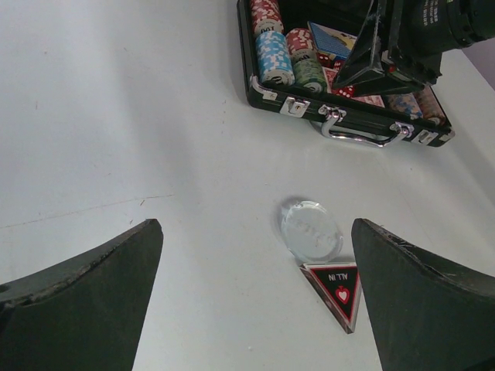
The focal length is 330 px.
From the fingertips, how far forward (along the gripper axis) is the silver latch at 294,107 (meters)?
0.218 m

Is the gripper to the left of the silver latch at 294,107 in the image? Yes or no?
yes

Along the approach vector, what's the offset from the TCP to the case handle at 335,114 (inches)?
8.7 in

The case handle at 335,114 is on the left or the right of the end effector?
right

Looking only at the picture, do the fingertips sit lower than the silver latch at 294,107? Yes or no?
yes

